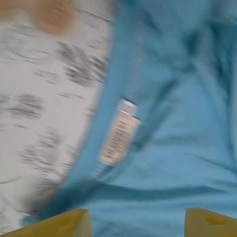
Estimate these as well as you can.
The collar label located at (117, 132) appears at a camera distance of 7.7 inches.
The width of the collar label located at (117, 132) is 0.8 inches.
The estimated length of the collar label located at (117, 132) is 2.0 inches.
